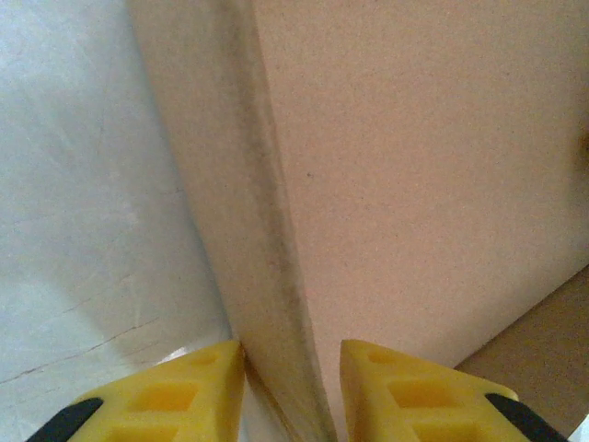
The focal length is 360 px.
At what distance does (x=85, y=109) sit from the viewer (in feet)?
0.25

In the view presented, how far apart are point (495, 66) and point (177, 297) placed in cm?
15.8

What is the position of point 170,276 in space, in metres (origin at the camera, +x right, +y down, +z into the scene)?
(-0.031, 0.014, 0.094)

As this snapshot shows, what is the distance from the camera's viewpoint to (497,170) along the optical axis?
172 mm

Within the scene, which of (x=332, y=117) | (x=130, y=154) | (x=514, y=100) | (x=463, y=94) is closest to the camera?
(x=130, y=154)

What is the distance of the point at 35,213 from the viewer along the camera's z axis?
7.5cm

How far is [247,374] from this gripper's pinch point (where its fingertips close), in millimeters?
13

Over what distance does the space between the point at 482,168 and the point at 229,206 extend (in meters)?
0.14

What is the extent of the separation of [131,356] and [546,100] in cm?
22.0

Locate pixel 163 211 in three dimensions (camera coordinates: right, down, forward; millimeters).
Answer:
(-31, -3, 90)

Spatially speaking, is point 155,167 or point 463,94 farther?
point 463,94

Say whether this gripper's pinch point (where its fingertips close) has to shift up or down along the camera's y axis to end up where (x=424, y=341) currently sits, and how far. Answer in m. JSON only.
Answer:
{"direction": "down", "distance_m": 0.019}

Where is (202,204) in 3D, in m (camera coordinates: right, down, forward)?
(-0.020, -0.004, 0.084)

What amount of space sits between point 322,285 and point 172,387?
6.3 cm

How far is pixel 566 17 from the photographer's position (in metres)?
0.18

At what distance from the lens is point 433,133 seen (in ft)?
0.46

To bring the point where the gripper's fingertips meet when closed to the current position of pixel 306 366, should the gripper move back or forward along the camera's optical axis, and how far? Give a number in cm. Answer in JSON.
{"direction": "back", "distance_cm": 2.2}

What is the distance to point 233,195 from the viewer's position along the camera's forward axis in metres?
0.07

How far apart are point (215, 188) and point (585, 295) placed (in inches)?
10.15

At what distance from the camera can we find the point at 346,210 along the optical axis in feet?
0.40

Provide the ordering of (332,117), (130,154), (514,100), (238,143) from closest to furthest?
(238,143), (130,154), (332,117), (514,100)

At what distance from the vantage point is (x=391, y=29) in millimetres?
116

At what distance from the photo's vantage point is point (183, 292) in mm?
96

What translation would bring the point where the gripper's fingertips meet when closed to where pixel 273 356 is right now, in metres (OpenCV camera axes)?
(-0.004, -0.006, -0.014)

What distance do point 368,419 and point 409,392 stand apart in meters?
0.01

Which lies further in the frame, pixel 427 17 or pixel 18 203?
pixel 427 17

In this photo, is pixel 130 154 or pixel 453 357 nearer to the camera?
pixel 130 154
